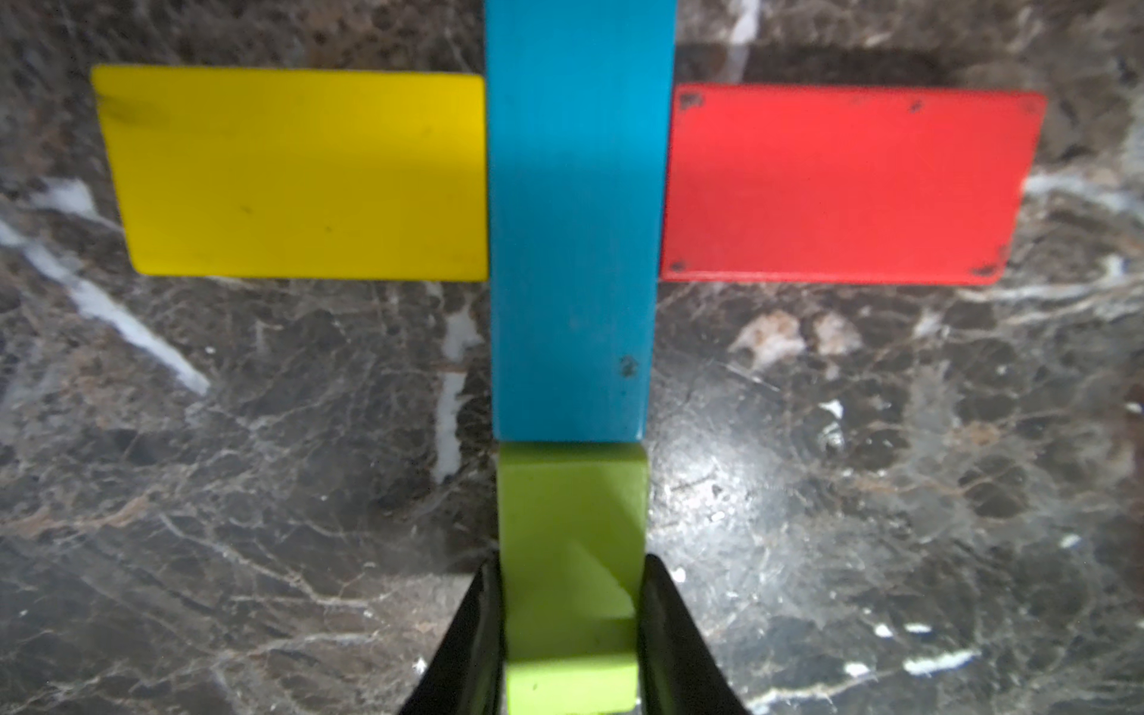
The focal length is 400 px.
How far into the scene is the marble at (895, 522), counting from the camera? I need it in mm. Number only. 99
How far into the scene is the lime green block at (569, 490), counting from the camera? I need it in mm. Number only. 78
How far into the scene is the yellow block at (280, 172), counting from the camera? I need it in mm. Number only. 65
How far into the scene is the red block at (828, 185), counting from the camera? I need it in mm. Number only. 67
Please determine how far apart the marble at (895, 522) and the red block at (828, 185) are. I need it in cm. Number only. 8.3
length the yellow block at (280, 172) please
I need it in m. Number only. 0.060
